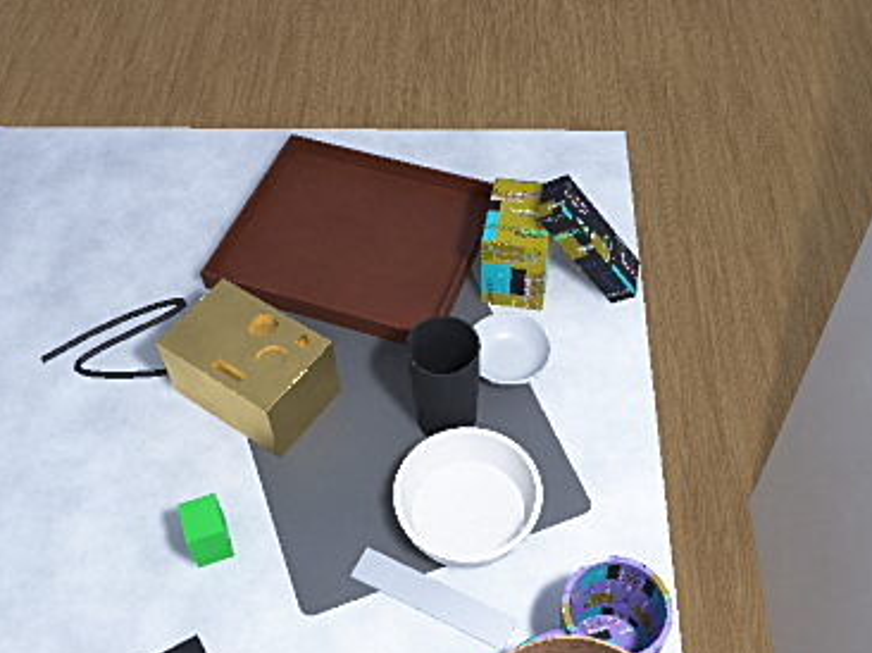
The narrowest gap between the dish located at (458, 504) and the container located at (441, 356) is 8 millimeters.
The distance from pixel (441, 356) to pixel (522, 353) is 97 millimeters.
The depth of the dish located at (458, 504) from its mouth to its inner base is 33 millimeters.
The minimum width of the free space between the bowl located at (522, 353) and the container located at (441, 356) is 14 millimeters.
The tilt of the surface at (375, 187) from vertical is 90 degrees.
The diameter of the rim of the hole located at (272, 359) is 27 millimeters.
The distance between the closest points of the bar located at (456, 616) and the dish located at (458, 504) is 14 millimeters.
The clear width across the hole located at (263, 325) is 24 millimeters.
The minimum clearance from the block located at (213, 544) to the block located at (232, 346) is 70 millimeters.
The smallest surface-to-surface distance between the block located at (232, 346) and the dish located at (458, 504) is 105 millimeters.
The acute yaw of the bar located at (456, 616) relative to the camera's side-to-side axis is 28 degrees.
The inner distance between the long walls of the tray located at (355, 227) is 201 millimeters.
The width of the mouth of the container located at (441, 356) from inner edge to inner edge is 57 millimeters.
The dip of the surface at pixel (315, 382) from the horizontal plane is 90 degrees.
